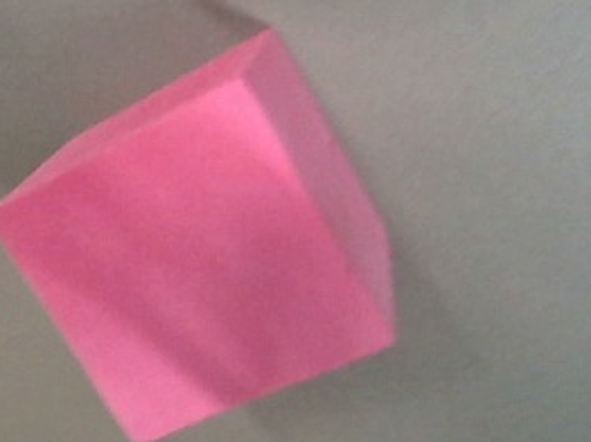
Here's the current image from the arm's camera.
1. What is the depth value of point column 450, row 379? Use cm. Round it.
Approx. 24 centimeters
2. Where along the depth axis is point column 528, row 165, counting from the camera? Use cm. Round it.
Approx. 22 centimeters
3. From the camera, how far is point column 321, row 321? Use cm. Round it.
Approx. 17 centimeters
4. Depth estimate for point column 571, row 122, please. Use cm. Round it.
Approx. 21 centimeters
